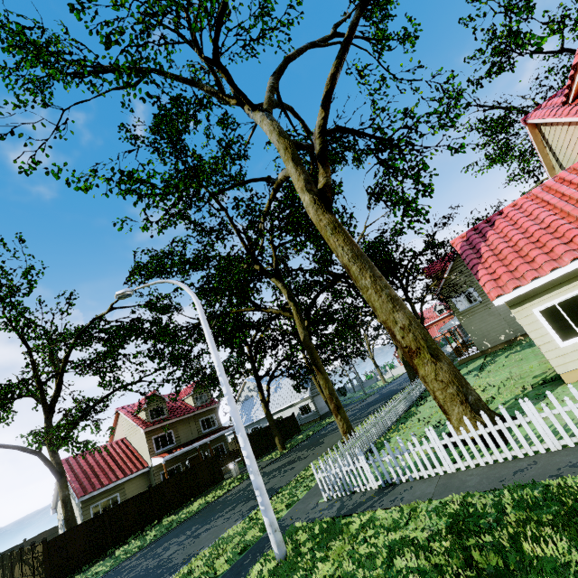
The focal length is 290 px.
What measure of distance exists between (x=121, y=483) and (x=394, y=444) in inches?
927

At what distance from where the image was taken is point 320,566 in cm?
608

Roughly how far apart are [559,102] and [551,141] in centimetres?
195

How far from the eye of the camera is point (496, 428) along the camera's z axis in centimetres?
686

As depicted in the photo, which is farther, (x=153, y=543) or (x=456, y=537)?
(x=153, y=543)

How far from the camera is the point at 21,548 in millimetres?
18219

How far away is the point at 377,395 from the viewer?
115 ft

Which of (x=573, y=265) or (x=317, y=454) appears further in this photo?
(x=317, y=454)

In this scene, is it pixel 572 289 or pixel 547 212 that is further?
pixel 547 212

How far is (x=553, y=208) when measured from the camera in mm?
10930

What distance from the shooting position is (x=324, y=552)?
644 centimetres

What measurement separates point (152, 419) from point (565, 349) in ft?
97.8

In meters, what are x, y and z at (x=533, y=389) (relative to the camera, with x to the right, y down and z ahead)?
(8.66, 3.57, 10.24)

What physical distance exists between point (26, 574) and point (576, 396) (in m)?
28.6

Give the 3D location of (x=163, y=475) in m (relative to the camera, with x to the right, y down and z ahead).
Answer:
(-10.99, 16.26, 25.20)

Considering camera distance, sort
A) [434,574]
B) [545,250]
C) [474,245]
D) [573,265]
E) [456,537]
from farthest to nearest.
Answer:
1. [474,245]
2. [545,250]
3. [573,265]
4. [456,537]
5. [434,574]

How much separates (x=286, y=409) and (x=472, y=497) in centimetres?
3514

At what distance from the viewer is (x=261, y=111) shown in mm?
14289

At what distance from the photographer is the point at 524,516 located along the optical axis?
477 centimetres

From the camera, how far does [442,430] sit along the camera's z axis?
10.6 metres

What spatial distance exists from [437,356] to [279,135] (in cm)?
1090

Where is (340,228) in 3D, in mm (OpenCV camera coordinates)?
(1975, -2319, 10992)

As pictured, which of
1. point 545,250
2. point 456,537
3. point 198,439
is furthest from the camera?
point 198,439
